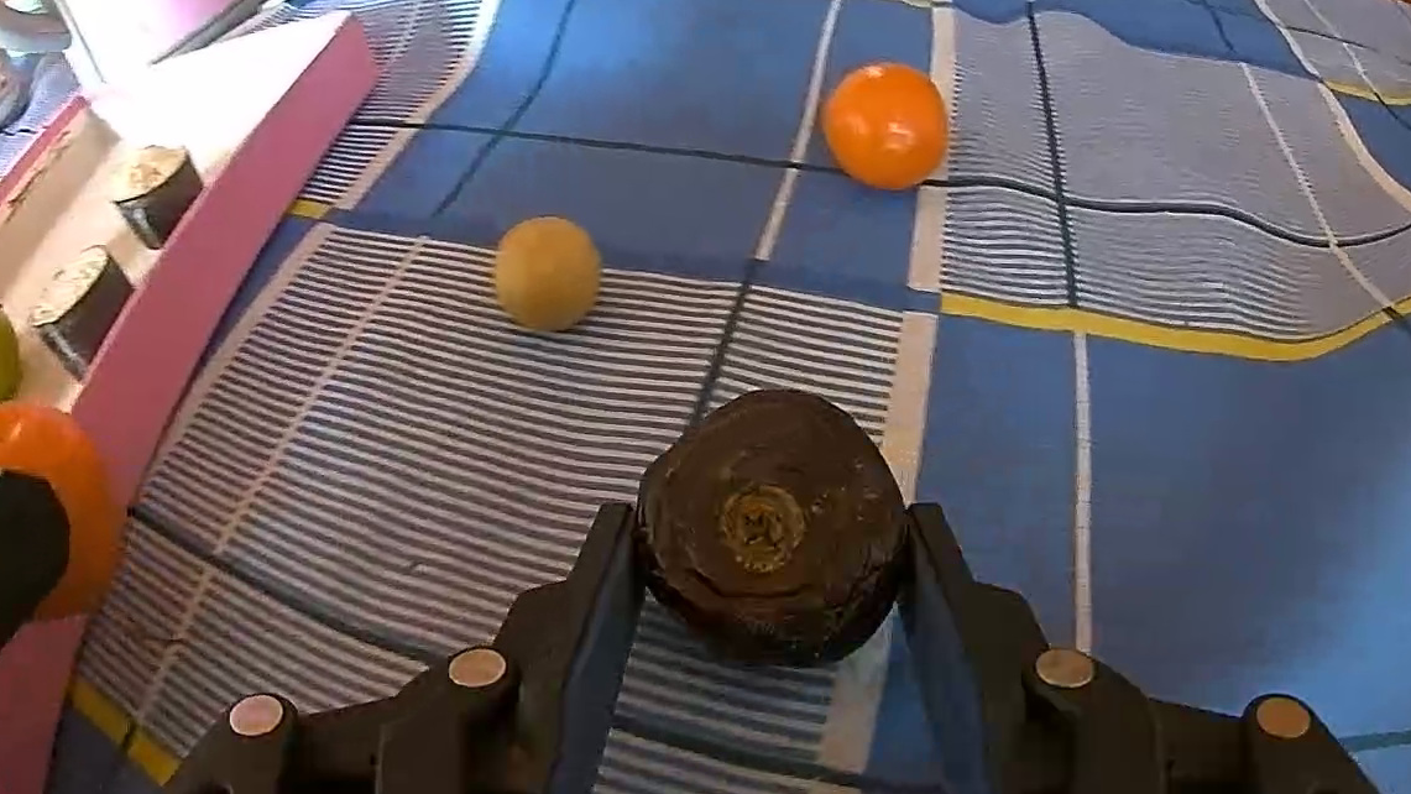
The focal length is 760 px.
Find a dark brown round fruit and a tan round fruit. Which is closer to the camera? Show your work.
Dark brown round fruit: pixel (773, 518), depth ≈ 10.8 cm
Tan round fruit: pixel (547, 267), depth ≈ 16.5 cm
Compare the depths: 10.8 < 16.5
Answer: dark brown round fruit
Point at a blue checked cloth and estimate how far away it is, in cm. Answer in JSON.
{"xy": [1281, 334], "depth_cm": 16.6}
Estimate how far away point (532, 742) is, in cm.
6.9
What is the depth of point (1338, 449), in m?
0.138
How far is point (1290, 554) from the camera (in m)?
0.124
